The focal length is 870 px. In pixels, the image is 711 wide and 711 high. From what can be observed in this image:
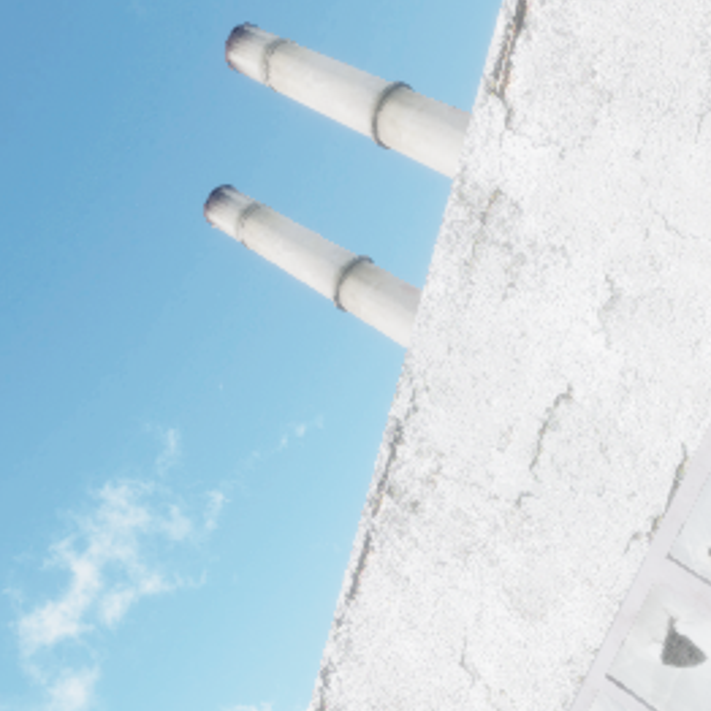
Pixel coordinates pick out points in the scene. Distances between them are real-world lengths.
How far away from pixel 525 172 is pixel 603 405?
1990mm

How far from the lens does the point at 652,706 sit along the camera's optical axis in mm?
7330

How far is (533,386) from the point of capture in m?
7.36

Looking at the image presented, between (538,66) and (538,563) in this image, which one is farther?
(538,563)

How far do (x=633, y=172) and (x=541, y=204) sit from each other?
819mm

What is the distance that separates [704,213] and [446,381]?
2.81 metres

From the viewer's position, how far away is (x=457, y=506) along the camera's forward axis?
8.23 meters

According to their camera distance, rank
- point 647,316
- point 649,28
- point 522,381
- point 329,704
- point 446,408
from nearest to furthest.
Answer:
point 649,28 → point 647,316 → point 522,381 → point 446,408 → point 329,704

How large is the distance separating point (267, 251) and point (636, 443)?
105 ft

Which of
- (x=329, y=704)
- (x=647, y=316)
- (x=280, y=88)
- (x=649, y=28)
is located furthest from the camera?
(x=280, y=88)

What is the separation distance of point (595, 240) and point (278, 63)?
30708 mm

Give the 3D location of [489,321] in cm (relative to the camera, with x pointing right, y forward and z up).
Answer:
(120, 753, 28)

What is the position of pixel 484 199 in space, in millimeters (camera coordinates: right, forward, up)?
(1114, 7305, 1295)

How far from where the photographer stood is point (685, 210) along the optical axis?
6.17 m

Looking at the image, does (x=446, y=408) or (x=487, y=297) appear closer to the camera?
(x=487, y=297)

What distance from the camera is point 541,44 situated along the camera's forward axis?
6665 mm

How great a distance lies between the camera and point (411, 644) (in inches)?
358

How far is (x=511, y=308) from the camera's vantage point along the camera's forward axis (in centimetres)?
735

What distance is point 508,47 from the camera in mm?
6858

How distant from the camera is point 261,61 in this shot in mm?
35694

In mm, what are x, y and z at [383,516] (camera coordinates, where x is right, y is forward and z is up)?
(333, 8948, -1694)

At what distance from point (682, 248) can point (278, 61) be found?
1232 inches
